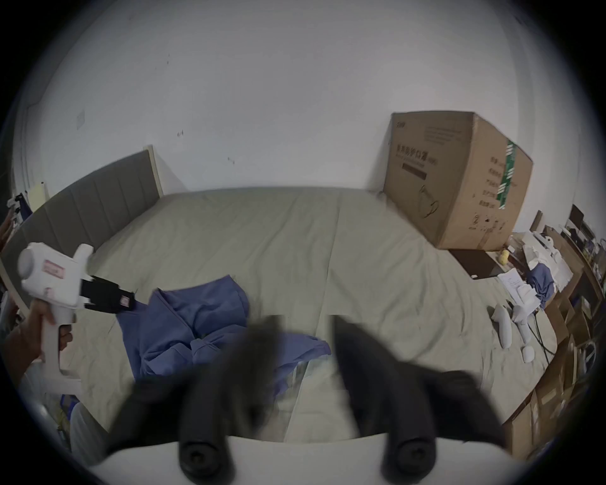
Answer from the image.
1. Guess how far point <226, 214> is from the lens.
69.5 cm.
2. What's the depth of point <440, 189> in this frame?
50.5 cm.
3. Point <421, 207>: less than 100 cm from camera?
Yes.
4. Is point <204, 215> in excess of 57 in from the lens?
No.
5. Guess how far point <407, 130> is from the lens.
66.0 cm.
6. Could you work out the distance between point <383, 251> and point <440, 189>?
33.2 cm.
